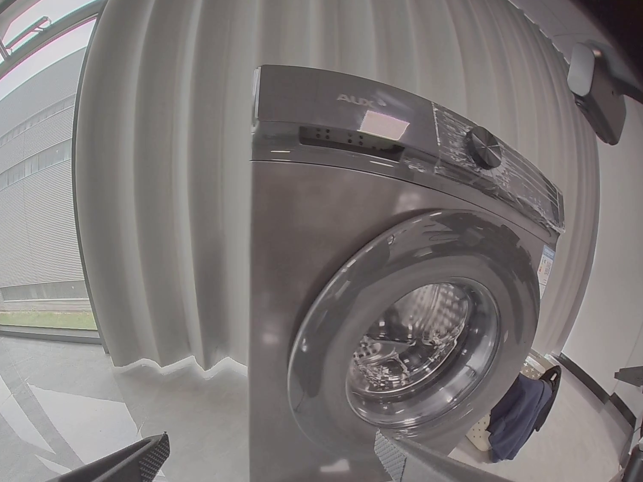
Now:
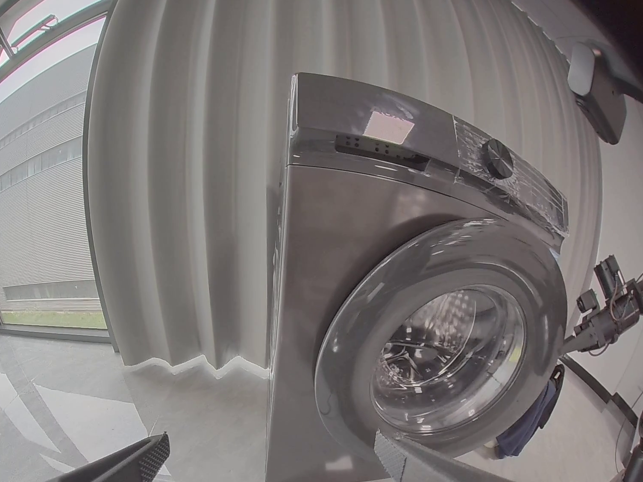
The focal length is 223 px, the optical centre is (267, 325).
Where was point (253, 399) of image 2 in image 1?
[241, 401]
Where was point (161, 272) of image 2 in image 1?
[148, 273]
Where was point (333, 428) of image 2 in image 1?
[311, 431]
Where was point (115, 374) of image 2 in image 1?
[106, 375]
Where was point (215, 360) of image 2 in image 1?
[203, 361]
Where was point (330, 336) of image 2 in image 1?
[301, 333]
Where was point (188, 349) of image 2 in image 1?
[176, 350]
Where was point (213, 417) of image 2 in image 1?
[200, 419]
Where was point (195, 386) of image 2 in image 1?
[183, 387]
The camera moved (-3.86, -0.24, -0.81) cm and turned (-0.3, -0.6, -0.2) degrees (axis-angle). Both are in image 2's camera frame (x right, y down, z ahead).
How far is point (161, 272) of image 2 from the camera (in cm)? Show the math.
Same point in image 1: (148, 273)
Lens distortion: too large to triangulate
Depth: about 79.0 cm
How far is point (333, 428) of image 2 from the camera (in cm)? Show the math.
Same point in image 1: (311, 431)
Lens distortion: too large to triangulate
Depth: about 36.9 cm
